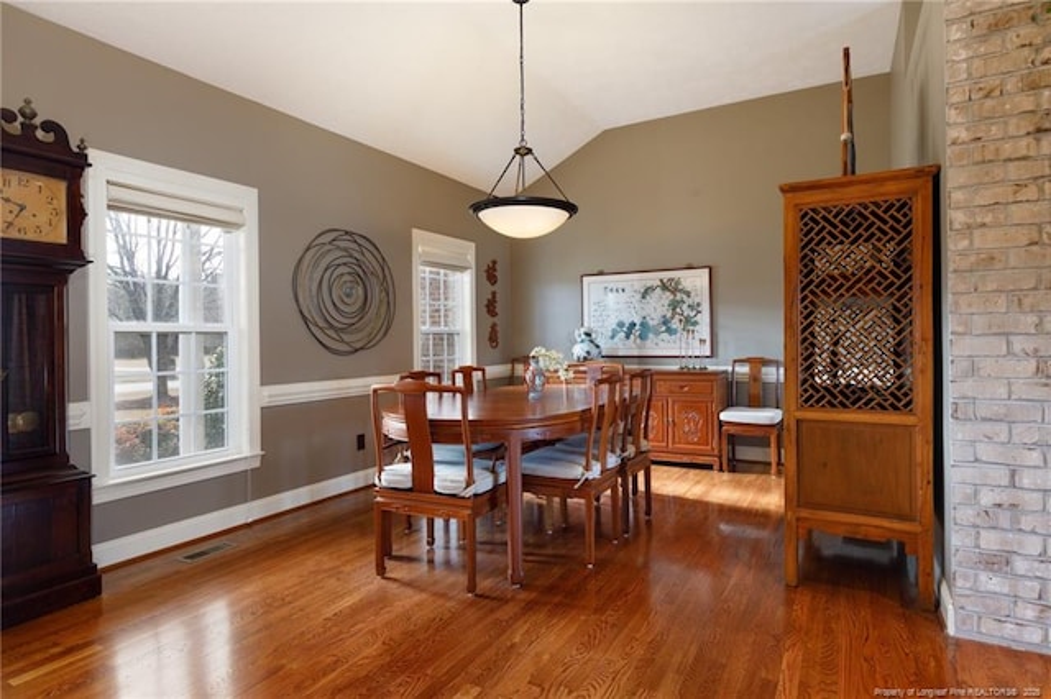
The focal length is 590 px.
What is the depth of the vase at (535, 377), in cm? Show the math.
Edges: (533, 355), (536, 399)
Physical size ≈ 28.8 cm
Size in the image = √((536 − 533)² + (399 − 355)²) = 44 px
Distance from the camera = focal length × physical size / size in the image = 590 × 28.8 / 44 = 386.2 cm
